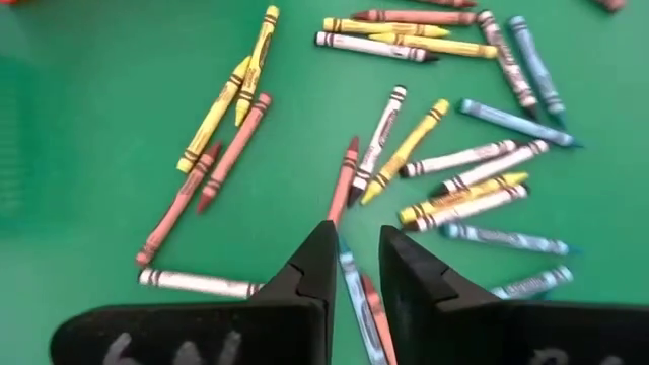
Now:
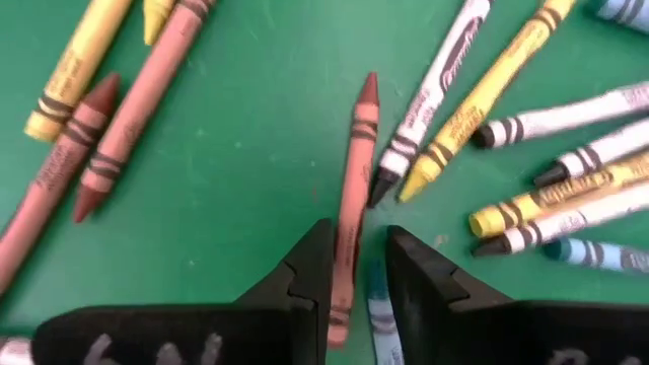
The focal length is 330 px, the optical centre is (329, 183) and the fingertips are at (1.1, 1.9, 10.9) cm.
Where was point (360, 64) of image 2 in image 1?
[343, 132]
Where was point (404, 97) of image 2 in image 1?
[363, 149]
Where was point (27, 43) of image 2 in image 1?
[178, 124]
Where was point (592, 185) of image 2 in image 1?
[460, 195]
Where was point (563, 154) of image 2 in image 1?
[444, 180]
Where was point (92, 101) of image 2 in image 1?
[208, 153]
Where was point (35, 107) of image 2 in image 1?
[182, 156]
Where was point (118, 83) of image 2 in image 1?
[220, 144]
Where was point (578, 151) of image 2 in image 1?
[452, 178]
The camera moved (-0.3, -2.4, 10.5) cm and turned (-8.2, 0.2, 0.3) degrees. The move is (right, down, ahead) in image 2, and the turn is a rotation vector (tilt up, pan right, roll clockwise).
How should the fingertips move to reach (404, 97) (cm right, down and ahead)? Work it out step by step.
Same point in image 1: (363, 149)
Lens distortion: small
With the camera's turn undone = (363, 149) rotated by (8.2, -0.2, -0.3) degrees = (362, 100)
Disparity in x = 362 - 404 = -42 px
Pixels from centre = 362 - 329 = 33 px
Depth = (focal length · move right - pixels from centre · move ahead) / disparity = (330 · (-0.3) - 33 · 10.5) / (-42) = (-99 - 346.5) / (-42) = -445.5 / (-42) = 10.6 cm
Right of the camera = (x - centre x) · depth / focal length = (404 - 329) · 10.6 / 330 = 2.4 cm
Down from the camera = (y - centre y) · depth / focal length = (97 - 183) · 10.6 / 330 = -2.8 cm
From the fingertips = (right, down, depth) - fingertips = (2.4, -2.8, 10.6) - (1.1, 1.9, 10.9) = (1.3, -4.7, -0.3) cm
If I closed now, would that point be between the fingertips? no
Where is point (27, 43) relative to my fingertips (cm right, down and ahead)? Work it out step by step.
Same point in image 1: (178, 124)
Lens distortion: small
With the camera's turn undone = (178, 124) rotated by (8.2, -0.2, -0.3) degrees = (171, 74)
Disparity in x = 171 - 27 = 144 px
Pixels from centre = 171 - 329 = -158 px
Depth = (focal length · move right - pixels from centre · move ahead) / disparity = (330 · (-0.3) - (-158) · 10.5) / 144 = (-99 - (-1659)) / 144 = 1560 / 144 = 10.8 cm
Right of the camera = (x - centre x) · depth / focal length = (27 - 329) · 10.8 / 330 = -9.9 cm
Down from the camera = (y - centre y) · depth / focal length = (43 - 183) · 10.8 / 330 = -4.6 cm
From the fingertips = (right, down, depth) - fingertips = (-9.9, -4.6, 10.8) - (1.1, 1.9, 10.9) = (-11.0, -6.5, -0.1) cm
If I closed now, would that point be between the fingertips? no
